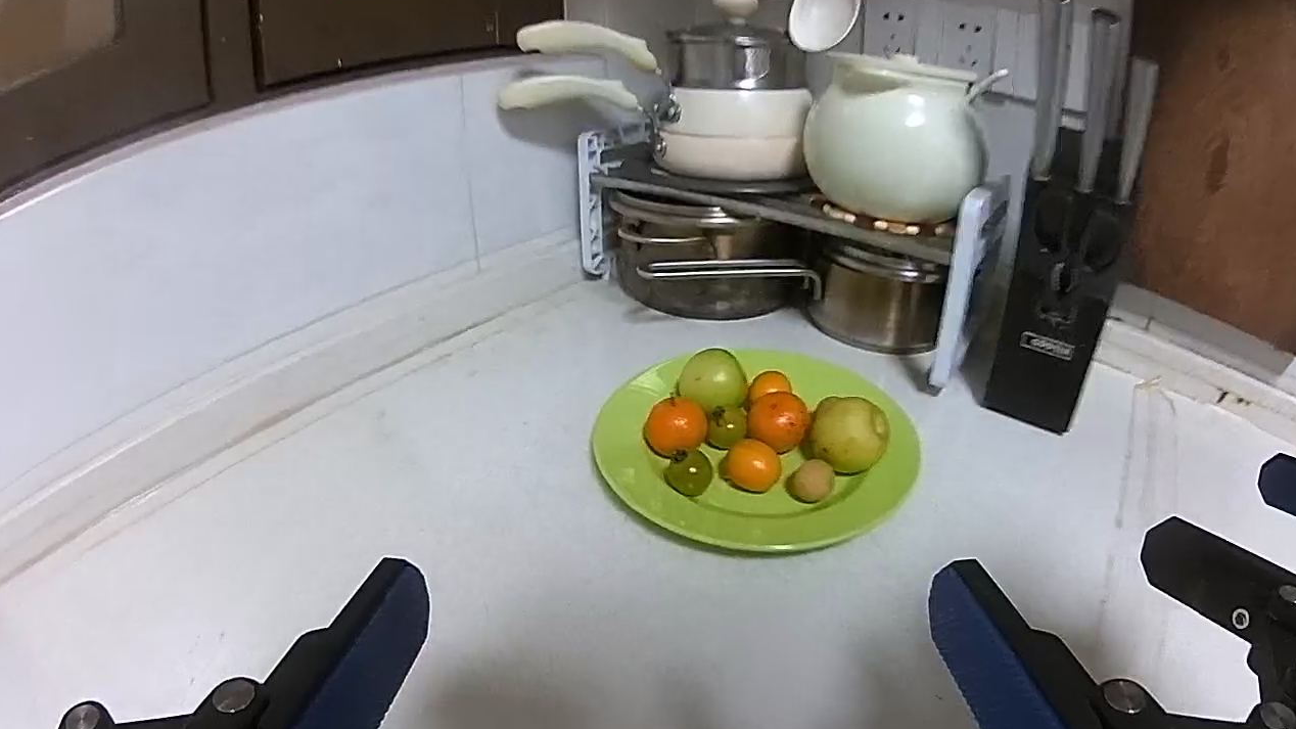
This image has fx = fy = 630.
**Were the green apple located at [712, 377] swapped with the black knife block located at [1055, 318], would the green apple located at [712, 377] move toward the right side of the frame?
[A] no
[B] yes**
[B]

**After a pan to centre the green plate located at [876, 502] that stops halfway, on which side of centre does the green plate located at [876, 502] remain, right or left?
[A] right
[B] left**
[A]

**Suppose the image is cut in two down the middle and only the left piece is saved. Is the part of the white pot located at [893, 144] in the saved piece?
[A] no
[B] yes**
[A]

